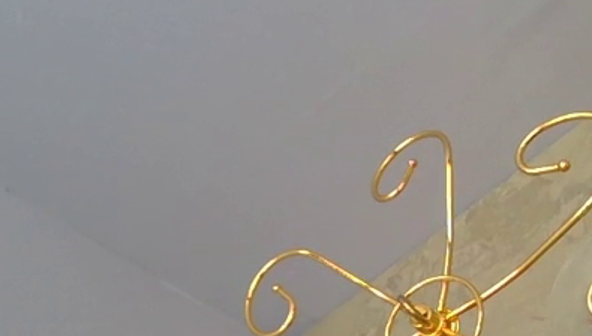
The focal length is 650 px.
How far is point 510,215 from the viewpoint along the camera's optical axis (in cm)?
71.0

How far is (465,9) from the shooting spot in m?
0.627

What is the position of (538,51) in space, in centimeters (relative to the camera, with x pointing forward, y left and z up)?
(66.2, -25.4, 12.3)

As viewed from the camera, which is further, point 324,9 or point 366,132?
point 366,132

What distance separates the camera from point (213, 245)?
735 millimetres

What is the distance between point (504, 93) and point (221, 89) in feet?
0.971

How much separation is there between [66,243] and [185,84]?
0.199 metres

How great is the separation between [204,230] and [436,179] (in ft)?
0.873

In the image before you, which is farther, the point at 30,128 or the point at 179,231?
the point at 179,231

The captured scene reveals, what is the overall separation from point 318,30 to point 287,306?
0.354m

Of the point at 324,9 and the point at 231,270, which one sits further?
the point at 231,270

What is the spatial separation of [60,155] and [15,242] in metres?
0.089

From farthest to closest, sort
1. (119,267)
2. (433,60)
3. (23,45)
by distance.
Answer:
1. (119,267)
2. (433,60)
3. (23,45)

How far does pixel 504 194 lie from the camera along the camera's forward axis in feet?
2.409

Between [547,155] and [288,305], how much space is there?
0.365m

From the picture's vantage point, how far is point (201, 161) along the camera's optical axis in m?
0.675

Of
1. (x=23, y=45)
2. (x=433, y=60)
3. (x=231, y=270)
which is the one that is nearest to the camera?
(x=23, y=45)

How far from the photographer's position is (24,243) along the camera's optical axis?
0.627 m

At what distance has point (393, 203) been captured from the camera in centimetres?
74.2

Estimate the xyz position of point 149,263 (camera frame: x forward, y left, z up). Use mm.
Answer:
(734, 158, -106)

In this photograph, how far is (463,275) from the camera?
0.706m

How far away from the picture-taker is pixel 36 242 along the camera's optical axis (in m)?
0.638

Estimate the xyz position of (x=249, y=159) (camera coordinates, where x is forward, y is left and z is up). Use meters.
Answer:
(0.682, 0.045, 0.007)
